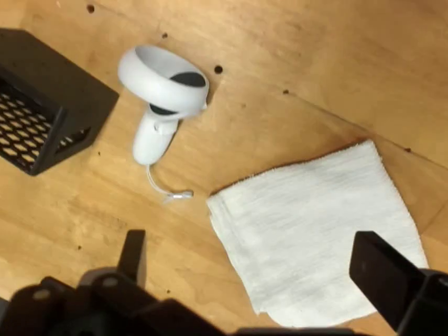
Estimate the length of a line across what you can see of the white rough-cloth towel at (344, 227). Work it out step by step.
True size ≈ 20.7 cm
Opposite edges: (241, 279), (401, 199)
Size in pixels = sqrt((401 - 241)^2 + (279 - 199)^2) = 179 px
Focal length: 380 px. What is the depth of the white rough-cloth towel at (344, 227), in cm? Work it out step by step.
Distance = focal length * true size / size in pixels = 380 * 20.7 / 179 = 43.9 cm
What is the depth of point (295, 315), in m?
0.49
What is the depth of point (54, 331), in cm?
10.0
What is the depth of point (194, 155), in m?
0.46
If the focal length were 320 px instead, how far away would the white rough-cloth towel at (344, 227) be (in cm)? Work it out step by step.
Distance = focal length * true size / size in pixels = 320 * 20.7 / 179 = 37.0 cm
